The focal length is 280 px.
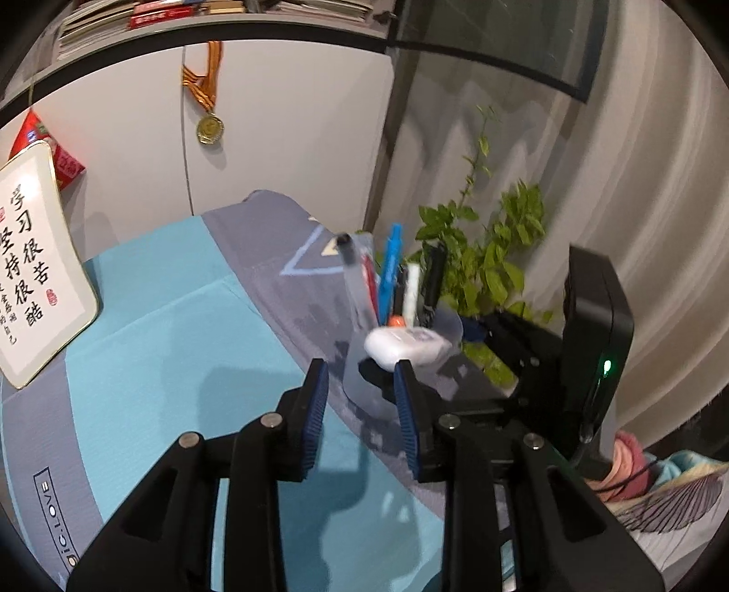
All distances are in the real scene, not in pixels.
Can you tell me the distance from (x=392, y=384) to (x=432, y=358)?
0.03 meters

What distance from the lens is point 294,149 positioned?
59.4 cm

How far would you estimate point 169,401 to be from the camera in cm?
18.9

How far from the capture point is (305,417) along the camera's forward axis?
0.262 feet

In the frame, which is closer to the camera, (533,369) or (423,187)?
(533,369)

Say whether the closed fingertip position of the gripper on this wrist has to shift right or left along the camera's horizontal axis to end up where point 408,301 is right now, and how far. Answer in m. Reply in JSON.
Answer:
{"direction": "right", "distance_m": 0.031}

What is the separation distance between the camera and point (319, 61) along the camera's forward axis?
1.501ft

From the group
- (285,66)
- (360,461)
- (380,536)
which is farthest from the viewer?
(285,66)

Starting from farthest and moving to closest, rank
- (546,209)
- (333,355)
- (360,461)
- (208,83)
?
(546,209)
(208,83)
(333,355)
(360,461)

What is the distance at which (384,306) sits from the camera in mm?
192

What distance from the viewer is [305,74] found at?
1.532 feet

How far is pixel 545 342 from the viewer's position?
169 millimetres

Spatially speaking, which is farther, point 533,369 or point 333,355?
point 333,355

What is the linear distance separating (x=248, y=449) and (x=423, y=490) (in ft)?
0.59

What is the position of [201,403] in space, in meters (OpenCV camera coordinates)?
(-0.142, 0.091, 0.198)

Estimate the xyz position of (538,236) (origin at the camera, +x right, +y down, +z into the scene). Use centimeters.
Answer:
(39.7, -14.0, 54.5)

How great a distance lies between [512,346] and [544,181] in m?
0.58

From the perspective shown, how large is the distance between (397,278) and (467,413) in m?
0.11

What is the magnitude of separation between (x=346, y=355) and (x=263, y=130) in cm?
53.8

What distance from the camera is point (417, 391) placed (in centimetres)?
9.5

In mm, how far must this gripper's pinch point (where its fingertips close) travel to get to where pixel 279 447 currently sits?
67

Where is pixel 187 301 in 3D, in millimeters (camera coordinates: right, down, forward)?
(-201, 4, 268)

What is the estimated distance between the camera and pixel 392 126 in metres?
0.73

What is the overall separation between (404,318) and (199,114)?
0.56 m

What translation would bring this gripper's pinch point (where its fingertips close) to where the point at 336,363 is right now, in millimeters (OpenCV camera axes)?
(-27, 27, 124)

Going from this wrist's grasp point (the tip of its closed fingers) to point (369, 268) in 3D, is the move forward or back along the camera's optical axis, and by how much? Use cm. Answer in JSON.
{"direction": "forward", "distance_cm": 2.9}

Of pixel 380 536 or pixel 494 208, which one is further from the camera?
pixel 494 208
